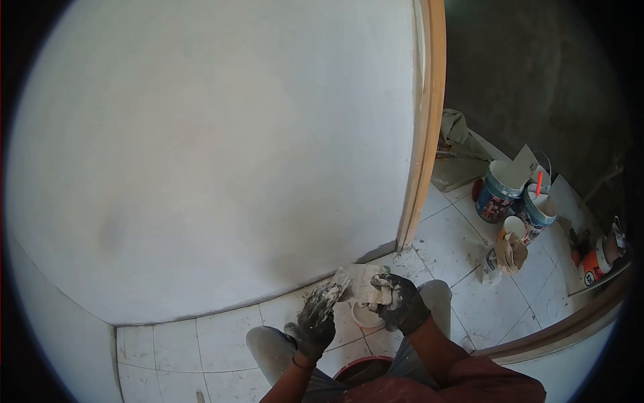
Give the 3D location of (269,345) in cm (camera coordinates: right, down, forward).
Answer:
(-15.8, 42.6, 47.4)

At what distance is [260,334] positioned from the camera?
0.51m

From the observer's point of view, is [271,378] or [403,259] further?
[403,259]

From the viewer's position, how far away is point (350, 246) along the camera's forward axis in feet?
3.24

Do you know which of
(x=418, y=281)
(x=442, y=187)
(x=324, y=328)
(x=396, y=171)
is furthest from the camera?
(x=442, y=187)

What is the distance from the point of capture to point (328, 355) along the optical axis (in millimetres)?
827

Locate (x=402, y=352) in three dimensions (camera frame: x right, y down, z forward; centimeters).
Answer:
(23.3, 45.3, 45.3)

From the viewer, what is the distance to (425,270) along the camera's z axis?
1041 millimetres

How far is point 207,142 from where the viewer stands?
15.76 inches

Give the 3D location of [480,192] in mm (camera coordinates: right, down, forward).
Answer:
(1121, -48, 1162)

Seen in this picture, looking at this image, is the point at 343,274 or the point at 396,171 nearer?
the point at 343,274

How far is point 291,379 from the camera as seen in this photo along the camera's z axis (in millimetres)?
323

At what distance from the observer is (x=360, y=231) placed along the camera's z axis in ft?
2.98

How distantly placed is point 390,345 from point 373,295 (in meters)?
0.74

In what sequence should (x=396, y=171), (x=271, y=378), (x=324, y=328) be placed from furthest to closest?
(x=396, y=171) > (x=271, y=378) > (x=324, y=328)

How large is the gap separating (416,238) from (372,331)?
0.64m

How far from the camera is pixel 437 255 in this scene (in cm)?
108.9

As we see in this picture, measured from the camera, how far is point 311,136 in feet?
1.70

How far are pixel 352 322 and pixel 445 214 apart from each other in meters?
0.93

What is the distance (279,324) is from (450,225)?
1.23m

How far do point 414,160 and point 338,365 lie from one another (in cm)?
99.8

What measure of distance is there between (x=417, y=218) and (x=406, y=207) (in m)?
0.10

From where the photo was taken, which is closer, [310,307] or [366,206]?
[310,307]
